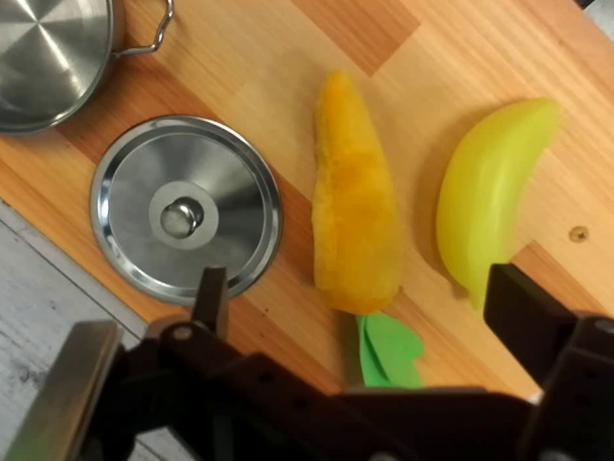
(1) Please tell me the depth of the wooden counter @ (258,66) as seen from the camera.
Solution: 223 mm
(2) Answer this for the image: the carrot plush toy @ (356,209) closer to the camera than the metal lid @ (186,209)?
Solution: Yes
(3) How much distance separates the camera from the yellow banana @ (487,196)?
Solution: 200 mm
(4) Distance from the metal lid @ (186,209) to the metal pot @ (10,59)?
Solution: 107 mm
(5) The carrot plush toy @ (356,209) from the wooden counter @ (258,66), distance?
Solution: 84 mm
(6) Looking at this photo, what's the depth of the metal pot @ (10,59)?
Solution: 218 mm
